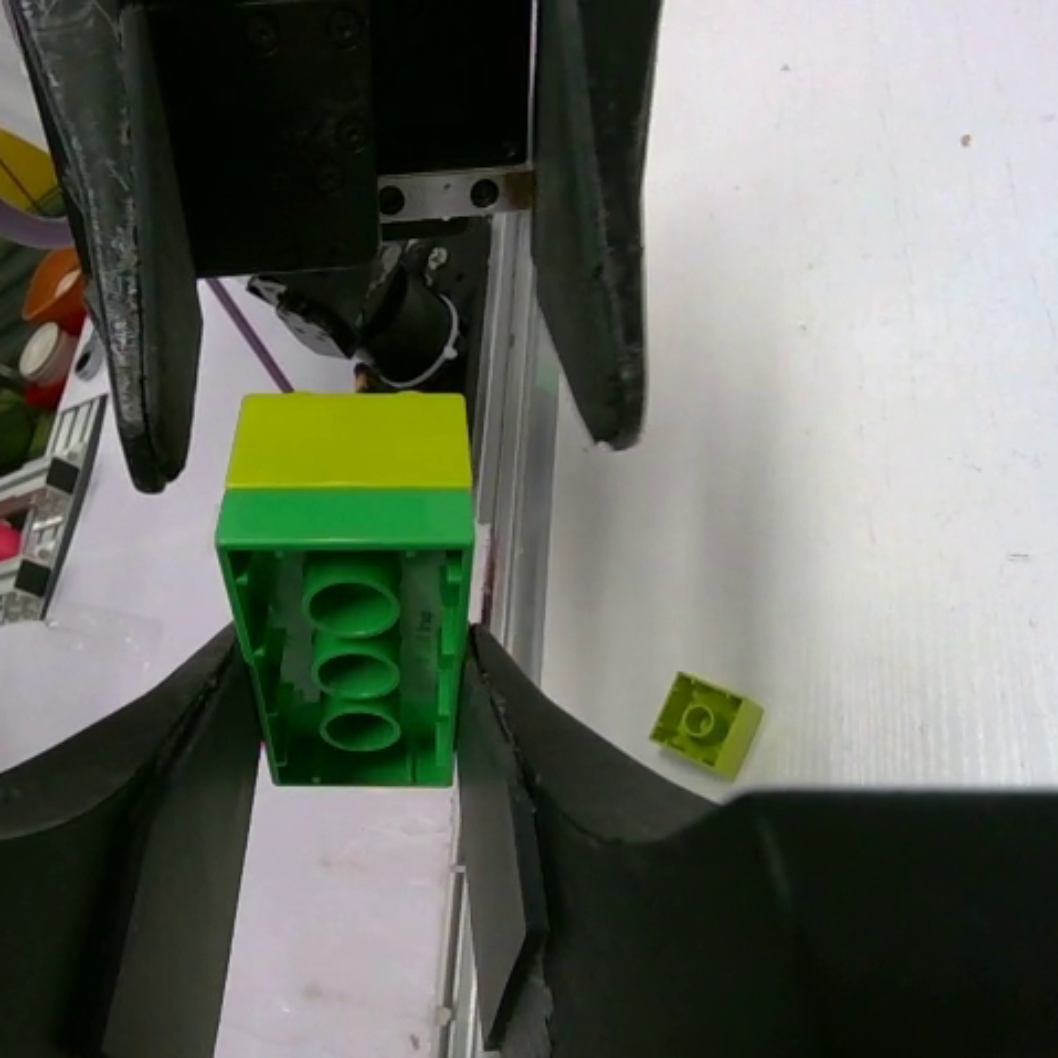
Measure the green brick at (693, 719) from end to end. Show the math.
Actual size ≈ 3.5 cm
Edge pixels: (665, 706), (747, 744)
Size in pixels = √((747 − 665)² + (744 − 706)²) = 90 px
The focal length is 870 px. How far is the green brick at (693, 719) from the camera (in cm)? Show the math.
Depth = focal length × actual size / size in pixels = 870 × 3.5 / 90 = 33.8 cm
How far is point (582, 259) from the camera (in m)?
0.122
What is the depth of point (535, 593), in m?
0.453
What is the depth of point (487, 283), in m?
0.557
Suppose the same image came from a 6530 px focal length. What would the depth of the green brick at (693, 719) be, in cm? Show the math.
Depth = focal length × actual size / size in pixels = 6530 × 3.5 / 90 = 253.9 cm
